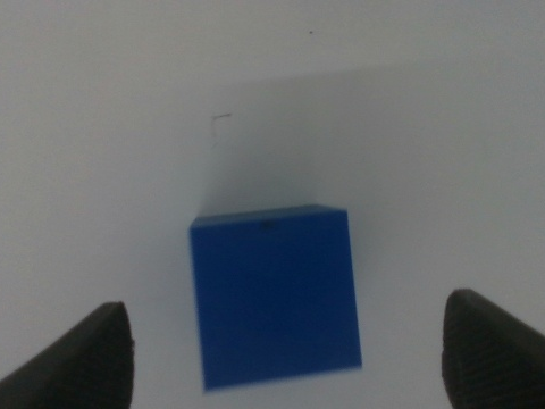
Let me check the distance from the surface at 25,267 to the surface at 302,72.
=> 0.137 metres
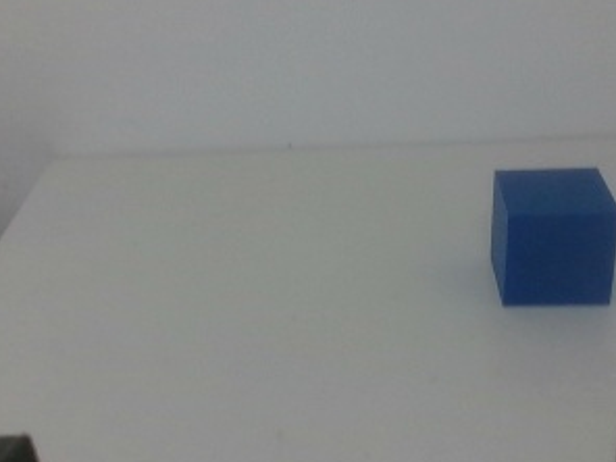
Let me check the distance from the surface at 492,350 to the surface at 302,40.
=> 0.271 metres
